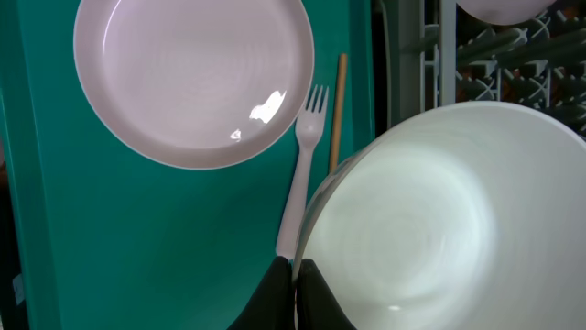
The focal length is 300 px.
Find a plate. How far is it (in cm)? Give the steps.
Position in the image: (194, 67)
Edges: (81, 84), (309, 84)
Apparent span = 309 − 81 = 228 px
True span ≈ 17.9 cm
Depth = focal length × true span / apparent span = 300 × 17.9 / 228 = 23.6 cm
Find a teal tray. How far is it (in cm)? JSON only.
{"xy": [147, 235], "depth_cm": 26.4}
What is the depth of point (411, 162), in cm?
12.0
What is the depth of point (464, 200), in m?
0.12
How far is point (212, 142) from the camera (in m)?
0.26
